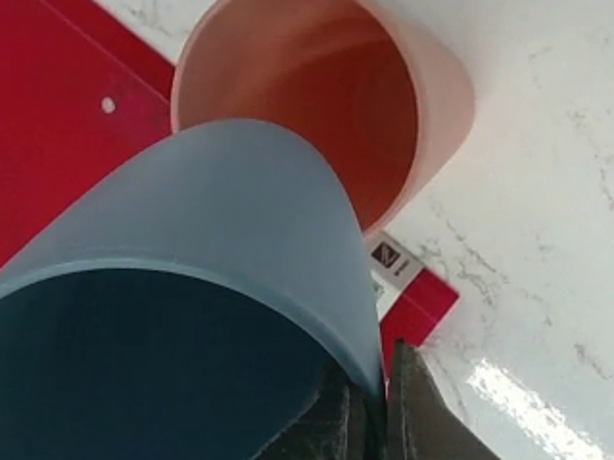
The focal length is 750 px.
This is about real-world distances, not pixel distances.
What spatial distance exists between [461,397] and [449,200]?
9.9 cm

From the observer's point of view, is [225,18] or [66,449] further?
[225,18]

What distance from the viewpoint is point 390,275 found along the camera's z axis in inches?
14.01

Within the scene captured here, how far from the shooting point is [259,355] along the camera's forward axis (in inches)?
7.35

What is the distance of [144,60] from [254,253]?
304 mm

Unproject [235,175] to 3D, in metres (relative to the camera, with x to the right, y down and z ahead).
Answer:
(-0.013, -0.010, 0.144)

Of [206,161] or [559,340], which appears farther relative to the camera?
[559,340]

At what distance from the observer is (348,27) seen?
30.7 cm

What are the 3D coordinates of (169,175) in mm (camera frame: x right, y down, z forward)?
(-24, -10, 139)

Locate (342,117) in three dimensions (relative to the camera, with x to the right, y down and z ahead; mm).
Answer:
(17, -52, 348)

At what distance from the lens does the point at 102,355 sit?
0.170 metres

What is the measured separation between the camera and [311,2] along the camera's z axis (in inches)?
9.95

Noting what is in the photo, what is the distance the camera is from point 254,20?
25.4 cm

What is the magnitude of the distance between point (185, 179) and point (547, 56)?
0.230 metres

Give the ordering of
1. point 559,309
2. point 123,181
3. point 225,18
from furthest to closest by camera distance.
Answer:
point 559,309
point 225,18
point 123,181

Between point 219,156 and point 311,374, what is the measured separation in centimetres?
5.9

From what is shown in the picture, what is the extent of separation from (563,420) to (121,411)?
24.7 cm

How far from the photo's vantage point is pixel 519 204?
0.336 meters

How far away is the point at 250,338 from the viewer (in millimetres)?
190

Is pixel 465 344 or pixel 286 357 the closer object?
pixel 286 357

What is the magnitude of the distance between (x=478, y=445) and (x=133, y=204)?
6.8cm

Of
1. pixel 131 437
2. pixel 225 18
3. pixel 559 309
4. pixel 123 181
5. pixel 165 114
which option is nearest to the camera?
pixel 123 181

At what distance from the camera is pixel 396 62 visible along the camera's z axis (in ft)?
1.140
